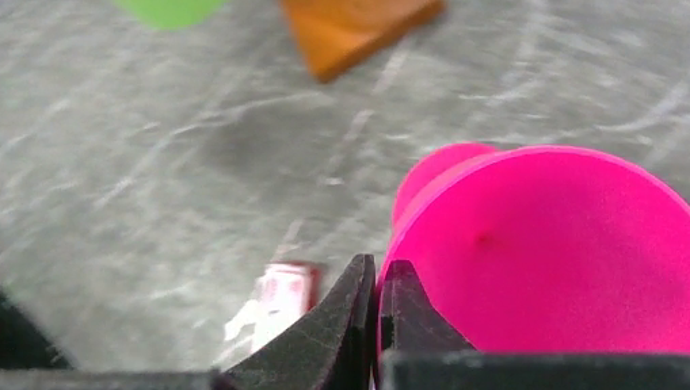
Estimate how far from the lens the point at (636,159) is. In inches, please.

Roughly 14.8 inches.

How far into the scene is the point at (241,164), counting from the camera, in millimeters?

Roughly 513 millimeters.

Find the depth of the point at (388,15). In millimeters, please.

Roughly 462 millimeters.

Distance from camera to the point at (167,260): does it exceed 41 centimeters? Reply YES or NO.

YES.

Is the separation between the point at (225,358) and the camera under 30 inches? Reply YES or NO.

YES.

